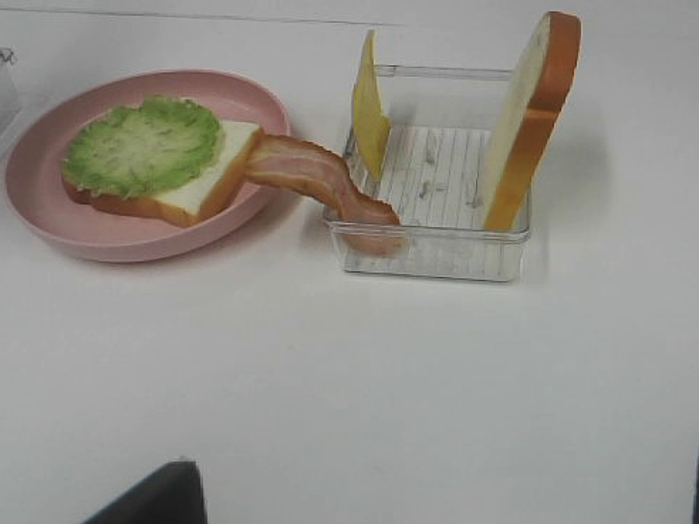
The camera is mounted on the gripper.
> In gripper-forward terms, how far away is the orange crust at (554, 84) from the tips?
32.2 centimeters
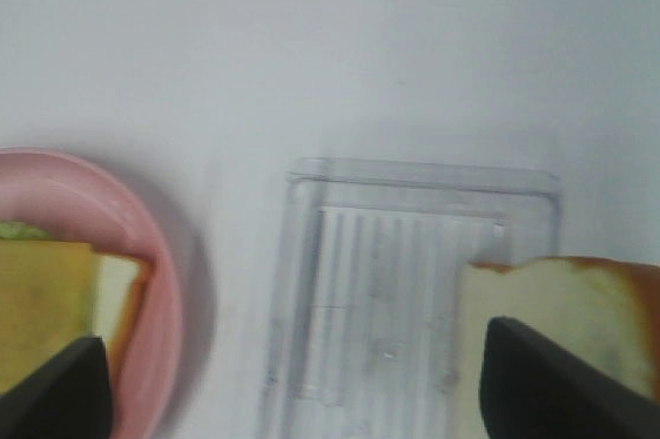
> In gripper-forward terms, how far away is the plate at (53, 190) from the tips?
23.4 centimeters
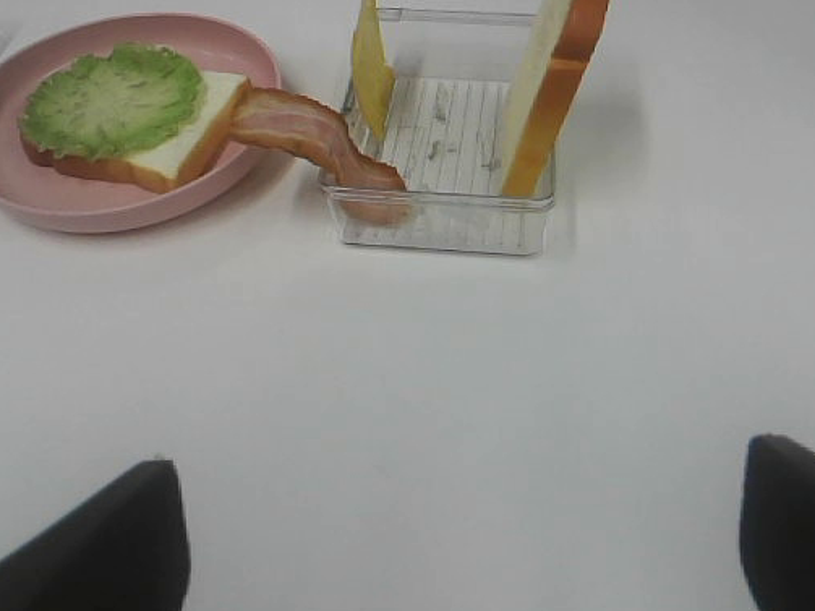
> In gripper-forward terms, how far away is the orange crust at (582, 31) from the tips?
32.2 centimeters
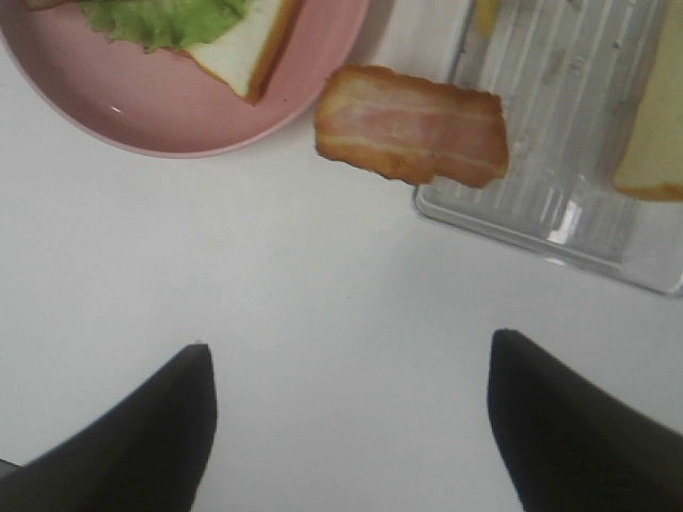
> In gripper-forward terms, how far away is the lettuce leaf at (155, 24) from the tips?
19.5 centimeters
